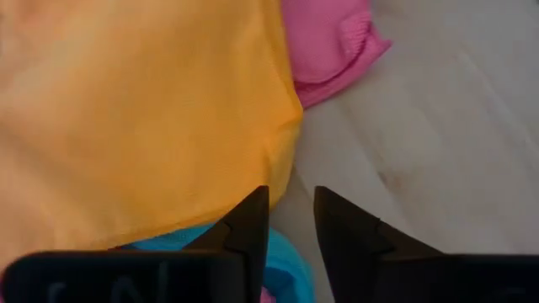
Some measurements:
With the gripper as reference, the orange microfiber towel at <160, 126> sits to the left.
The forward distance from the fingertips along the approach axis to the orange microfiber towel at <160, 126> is 6.7 cm.
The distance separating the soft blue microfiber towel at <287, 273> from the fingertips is 6.0 cm.
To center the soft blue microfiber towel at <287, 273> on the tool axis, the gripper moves 0.2 cm to the left and 5.6 cm down.
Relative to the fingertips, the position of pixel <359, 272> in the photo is lower.
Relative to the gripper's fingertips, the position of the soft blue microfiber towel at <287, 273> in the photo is lower.
